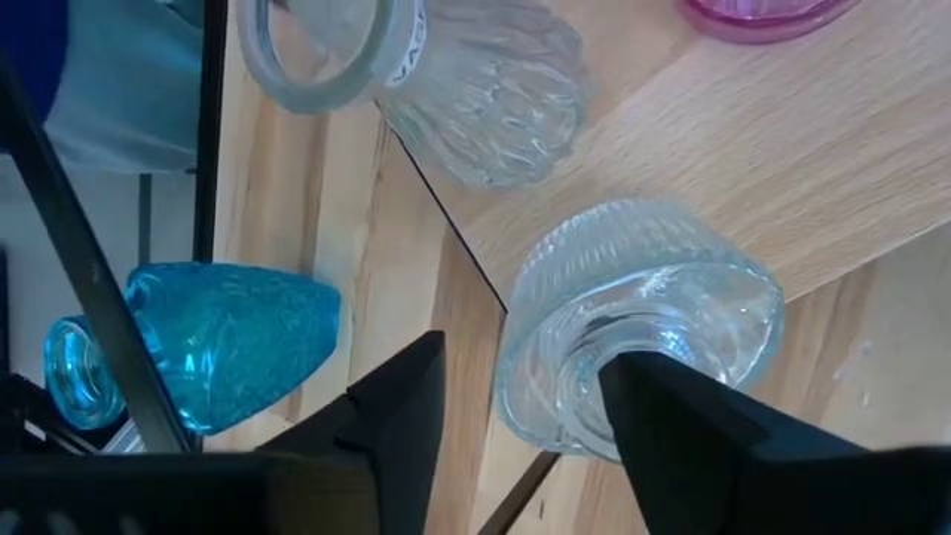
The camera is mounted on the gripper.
1. How far in front of the end effector tip, along its axis, is the smaller pink vase at 740,21, in millimeters? Leave out the unit.
70
2. Say how far the tool tip is from the blue vase at 235,321. (in millimeters) Leave out the unit.
172
3. To grab the smaller pink vase at 740,21, do I steer left or right?
right
